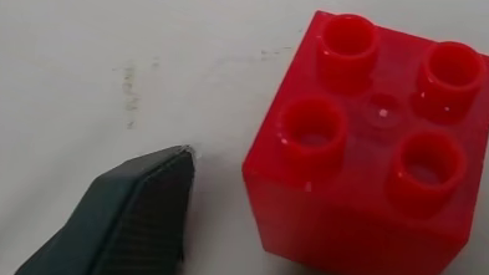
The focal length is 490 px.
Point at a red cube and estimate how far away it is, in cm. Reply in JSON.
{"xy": [363, 162], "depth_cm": 7.1}
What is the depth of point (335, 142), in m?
0.065
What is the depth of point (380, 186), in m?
0.069
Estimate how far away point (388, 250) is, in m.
0.075
